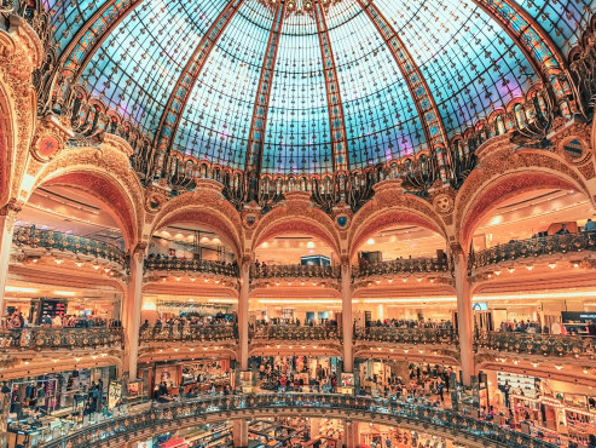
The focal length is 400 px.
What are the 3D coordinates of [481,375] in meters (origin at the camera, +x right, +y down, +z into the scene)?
(12.36, 10.19, 26.98)

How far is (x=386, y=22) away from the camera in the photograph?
27.1 m

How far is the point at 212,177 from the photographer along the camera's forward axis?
1295 inches

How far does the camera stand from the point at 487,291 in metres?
28.9

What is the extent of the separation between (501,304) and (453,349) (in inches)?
234

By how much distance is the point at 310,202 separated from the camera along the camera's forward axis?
3372 cm

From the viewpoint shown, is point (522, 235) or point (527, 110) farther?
point (522, 235)

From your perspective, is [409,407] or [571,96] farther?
[409,407]

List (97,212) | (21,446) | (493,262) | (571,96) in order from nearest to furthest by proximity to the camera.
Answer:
(21,446) < (571,96) < (493,262) < (97,212)

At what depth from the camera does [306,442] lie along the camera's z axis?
30.5m

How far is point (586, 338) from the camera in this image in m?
20.3

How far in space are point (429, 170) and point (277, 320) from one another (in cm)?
1898

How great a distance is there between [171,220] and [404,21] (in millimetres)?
22416

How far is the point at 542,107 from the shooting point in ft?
75.8

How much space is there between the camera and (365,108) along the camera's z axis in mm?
32161

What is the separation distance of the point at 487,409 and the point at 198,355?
834 inches

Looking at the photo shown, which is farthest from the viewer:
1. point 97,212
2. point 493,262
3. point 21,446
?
point 97,212

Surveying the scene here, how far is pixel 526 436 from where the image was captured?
64.3ft

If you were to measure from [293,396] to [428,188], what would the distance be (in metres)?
17.8

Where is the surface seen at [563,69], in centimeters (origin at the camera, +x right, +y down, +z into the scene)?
(1415, -820, 2106)

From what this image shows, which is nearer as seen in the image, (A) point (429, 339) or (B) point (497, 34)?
(B) point (497, 34)

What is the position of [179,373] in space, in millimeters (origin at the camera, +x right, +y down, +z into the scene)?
(-9531, 12018, 32587)

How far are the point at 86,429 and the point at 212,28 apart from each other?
82.7 feet
